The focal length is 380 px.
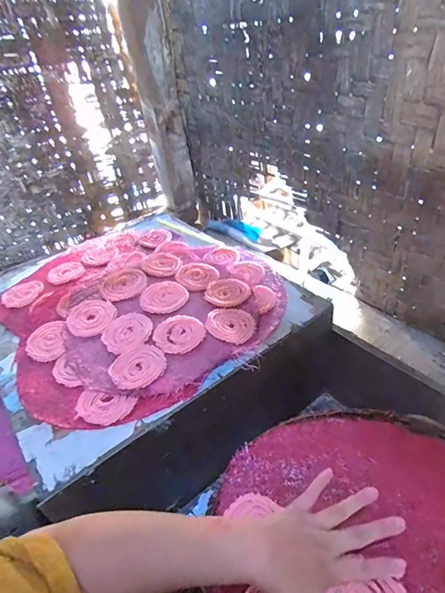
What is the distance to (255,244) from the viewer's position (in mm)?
1194

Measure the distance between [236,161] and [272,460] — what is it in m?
0.86

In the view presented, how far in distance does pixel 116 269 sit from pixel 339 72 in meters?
0.57

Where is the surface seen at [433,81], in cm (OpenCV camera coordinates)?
(31.5, -32.2, 55.4)

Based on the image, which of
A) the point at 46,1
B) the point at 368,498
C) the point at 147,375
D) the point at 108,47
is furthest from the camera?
the point at 108,47

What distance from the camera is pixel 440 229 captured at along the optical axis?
0.65 metres

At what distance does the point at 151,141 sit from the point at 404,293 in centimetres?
87.9

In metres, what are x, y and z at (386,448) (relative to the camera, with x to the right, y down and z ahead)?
(0.210, 0.193, 0.478)

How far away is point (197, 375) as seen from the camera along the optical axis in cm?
56.6

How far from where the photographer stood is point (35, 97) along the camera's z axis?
102.1cm

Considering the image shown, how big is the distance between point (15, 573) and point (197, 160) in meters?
1.12

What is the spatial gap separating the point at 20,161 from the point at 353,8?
93.8 centimetres

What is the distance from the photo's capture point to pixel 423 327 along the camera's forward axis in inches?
31.44

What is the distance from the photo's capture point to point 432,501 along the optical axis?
1.380ft

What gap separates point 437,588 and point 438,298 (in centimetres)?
51.0

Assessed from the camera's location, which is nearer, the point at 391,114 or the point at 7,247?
the point at 391,114

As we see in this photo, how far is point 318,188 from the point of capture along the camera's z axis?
0.86m

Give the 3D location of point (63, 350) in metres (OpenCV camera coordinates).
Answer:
(-0.269, 0.091, 0.641)

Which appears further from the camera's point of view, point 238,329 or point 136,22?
point 136,22

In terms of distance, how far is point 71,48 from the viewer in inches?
39.30

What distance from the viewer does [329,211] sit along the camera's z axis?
0.87m

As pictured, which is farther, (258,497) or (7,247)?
(7,247)

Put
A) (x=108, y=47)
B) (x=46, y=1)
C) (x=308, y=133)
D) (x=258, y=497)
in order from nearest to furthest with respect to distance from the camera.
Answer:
(x=258, y=497) < (x=308, y=133) < (x=46, y=1) < (x=108, y=47)
